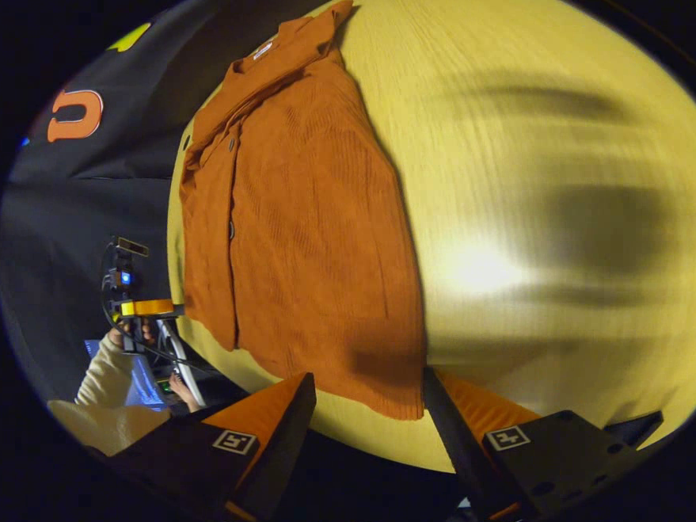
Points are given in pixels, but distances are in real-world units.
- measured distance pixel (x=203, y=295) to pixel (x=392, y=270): 0.37 metres
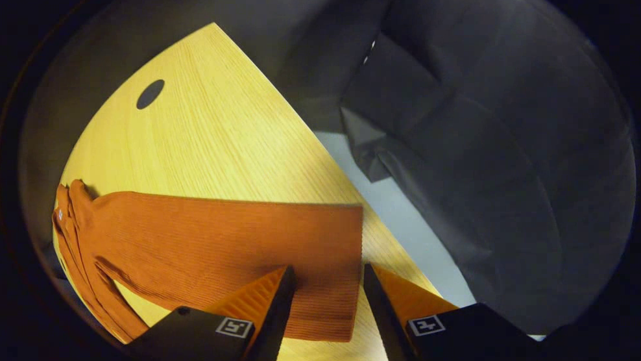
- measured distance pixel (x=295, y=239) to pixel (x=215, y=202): 0.08 metres
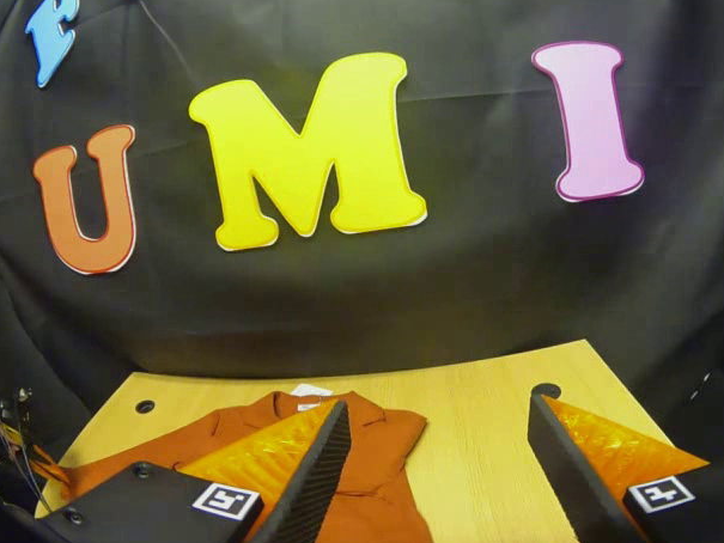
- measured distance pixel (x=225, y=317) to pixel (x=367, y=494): 0.47 metres
